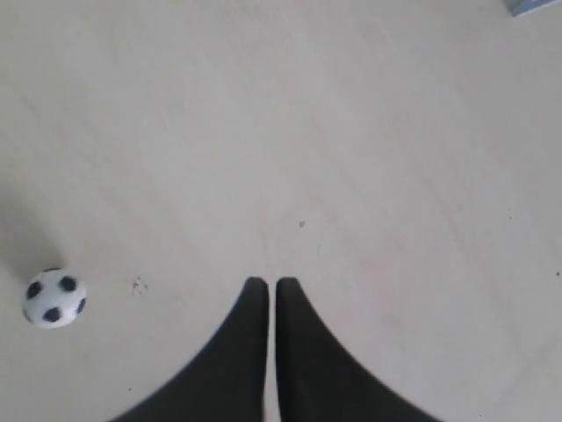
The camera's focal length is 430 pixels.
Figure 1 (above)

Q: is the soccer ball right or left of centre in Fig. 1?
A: left
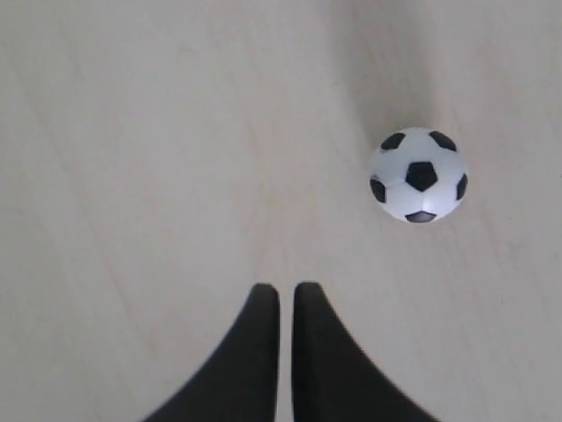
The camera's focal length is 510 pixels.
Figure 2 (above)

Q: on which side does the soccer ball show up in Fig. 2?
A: right
